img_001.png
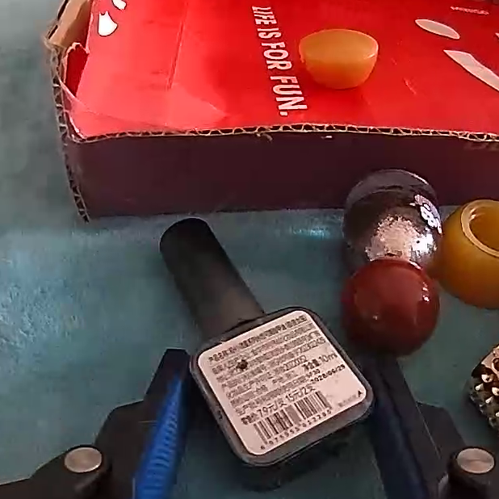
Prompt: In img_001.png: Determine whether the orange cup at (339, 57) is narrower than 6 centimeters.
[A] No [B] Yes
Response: B

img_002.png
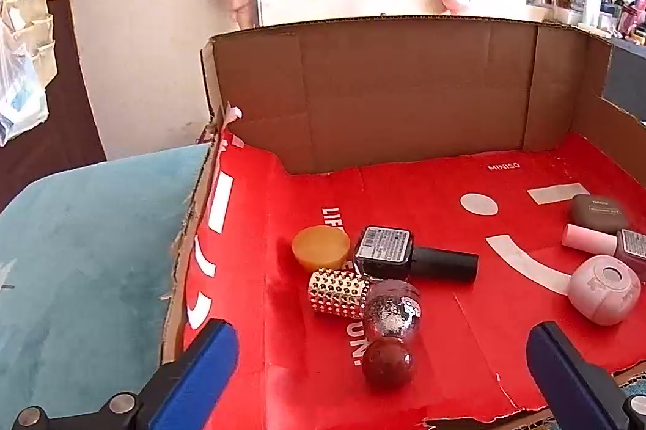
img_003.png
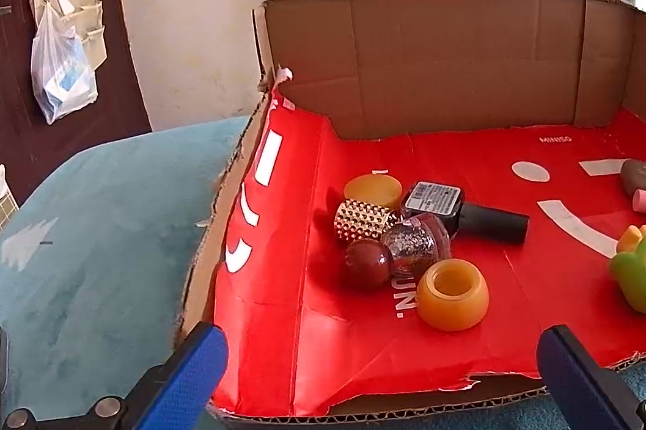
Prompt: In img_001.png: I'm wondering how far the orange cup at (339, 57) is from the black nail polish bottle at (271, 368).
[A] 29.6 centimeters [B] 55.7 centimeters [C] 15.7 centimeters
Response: C

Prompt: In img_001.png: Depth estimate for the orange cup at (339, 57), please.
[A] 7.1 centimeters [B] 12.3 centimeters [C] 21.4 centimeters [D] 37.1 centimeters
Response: C

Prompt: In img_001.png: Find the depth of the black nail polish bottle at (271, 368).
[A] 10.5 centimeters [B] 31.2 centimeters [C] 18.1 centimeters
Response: A

